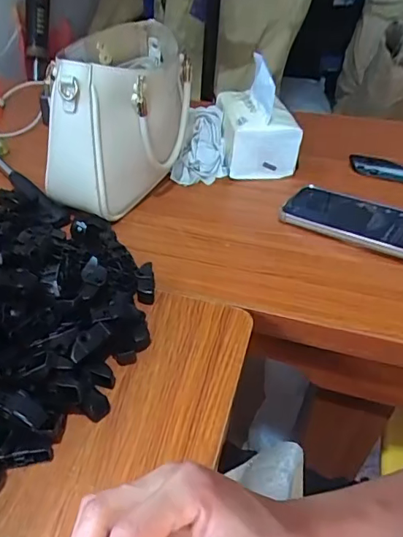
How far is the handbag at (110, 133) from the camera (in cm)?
59.6
